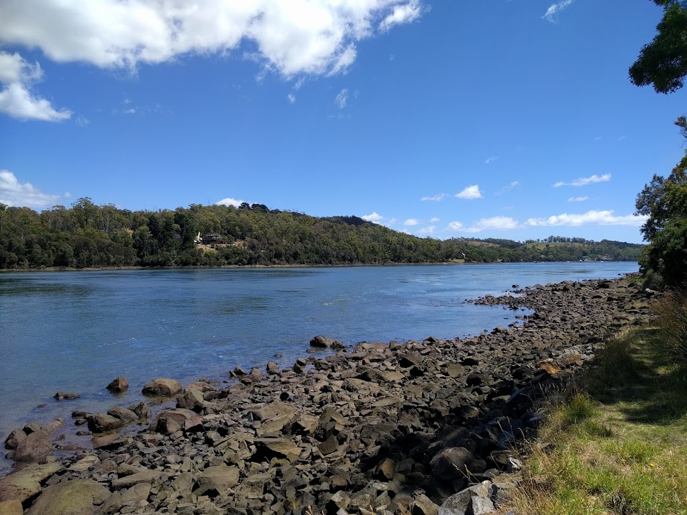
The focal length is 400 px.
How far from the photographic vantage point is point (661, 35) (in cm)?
957

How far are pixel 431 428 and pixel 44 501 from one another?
7361 mm

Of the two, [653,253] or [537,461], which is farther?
[653,253]

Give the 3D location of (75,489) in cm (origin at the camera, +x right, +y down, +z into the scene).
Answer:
(-472, 409, 708)

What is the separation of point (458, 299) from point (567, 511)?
41.6 metres

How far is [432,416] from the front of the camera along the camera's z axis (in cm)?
953

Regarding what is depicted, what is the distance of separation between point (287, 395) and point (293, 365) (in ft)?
14.8

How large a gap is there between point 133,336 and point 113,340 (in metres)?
1.30

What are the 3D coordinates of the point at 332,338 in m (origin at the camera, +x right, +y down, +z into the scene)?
(-0.65, 4.73, 23.53)

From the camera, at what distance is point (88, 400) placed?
13.3 m

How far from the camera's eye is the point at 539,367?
35.3 ft

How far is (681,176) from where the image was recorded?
29844 millimetres

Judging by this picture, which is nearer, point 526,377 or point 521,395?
point 521,395

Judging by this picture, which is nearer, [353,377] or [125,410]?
[125,410]

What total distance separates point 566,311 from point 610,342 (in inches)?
858

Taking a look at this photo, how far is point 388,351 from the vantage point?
61.7 feet

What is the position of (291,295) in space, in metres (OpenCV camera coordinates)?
(-6.15, 4.48, 47.56)

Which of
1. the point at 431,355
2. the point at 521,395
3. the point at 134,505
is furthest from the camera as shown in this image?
the point at 431,355

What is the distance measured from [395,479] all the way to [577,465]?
9.35 ft

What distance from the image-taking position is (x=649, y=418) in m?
5.79

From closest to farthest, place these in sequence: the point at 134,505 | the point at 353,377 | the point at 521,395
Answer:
the point at 134,505, the point at 521,395, the point at 353,377

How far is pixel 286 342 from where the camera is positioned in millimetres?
22500

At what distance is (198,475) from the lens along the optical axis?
25.2 ft
